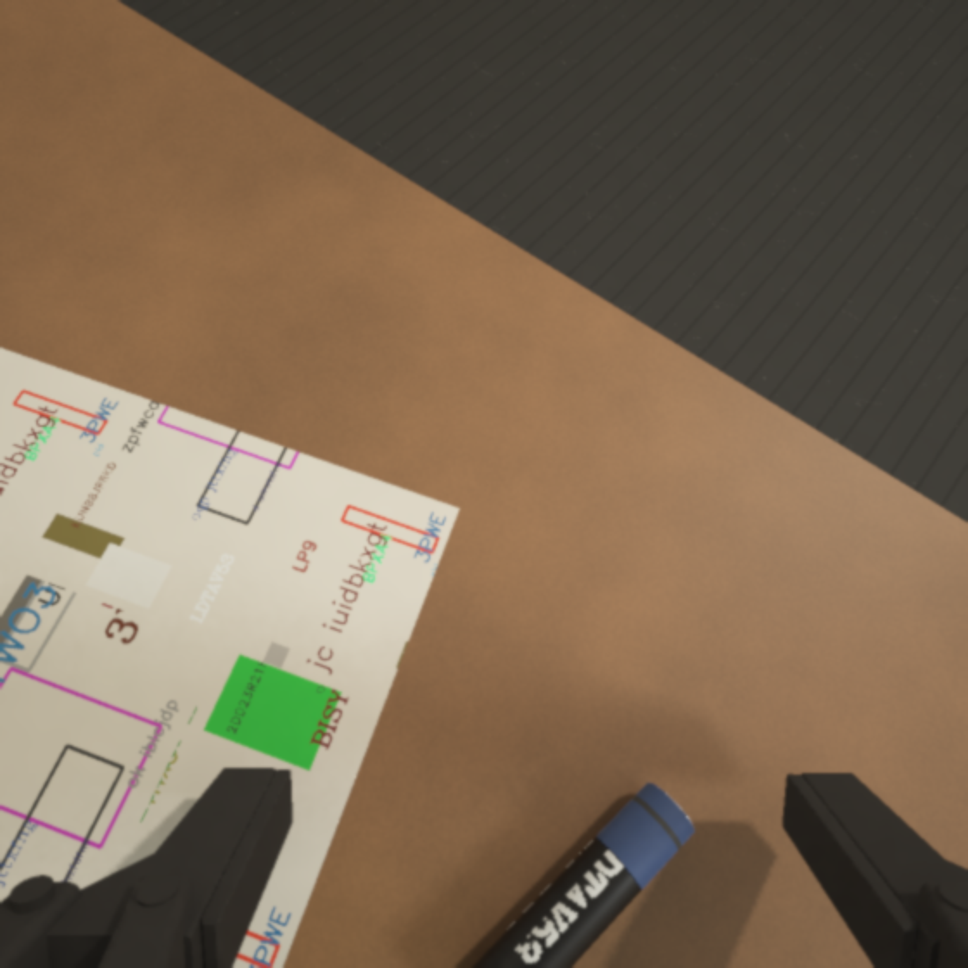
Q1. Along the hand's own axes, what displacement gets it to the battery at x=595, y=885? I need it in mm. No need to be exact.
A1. Roughly 9 mm to the right, 11 mm down and 7 mm back.

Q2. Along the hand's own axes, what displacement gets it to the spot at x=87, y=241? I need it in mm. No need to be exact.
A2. Roughly 101 mm to the left, 99 mm up and 64 mm forward.

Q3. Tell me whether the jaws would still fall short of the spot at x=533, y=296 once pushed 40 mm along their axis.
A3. yes

